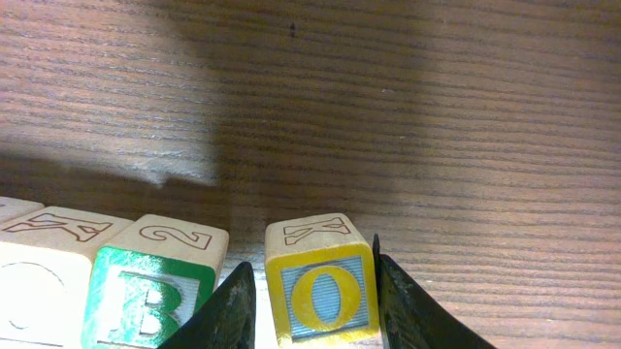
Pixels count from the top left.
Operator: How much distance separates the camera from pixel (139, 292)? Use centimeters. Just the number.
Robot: 8
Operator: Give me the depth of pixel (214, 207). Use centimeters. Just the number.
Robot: 11
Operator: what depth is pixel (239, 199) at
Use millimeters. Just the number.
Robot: 111
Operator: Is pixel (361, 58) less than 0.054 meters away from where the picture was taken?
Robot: no
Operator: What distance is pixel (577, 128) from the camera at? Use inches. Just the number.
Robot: 5
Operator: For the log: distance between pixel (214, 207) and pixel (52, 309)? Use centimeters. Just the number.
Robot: 5
